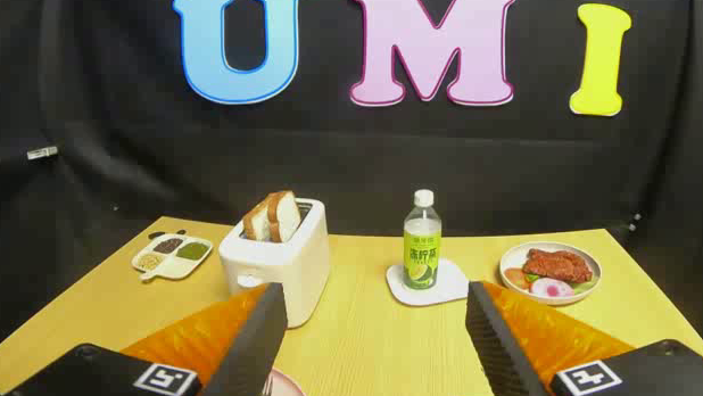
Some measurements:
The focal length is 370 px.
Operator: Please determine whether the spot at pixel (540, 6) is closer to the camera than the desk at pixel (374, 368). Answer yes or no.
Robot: no
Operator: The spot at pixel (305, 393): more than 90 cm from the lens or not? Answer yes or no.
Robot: no
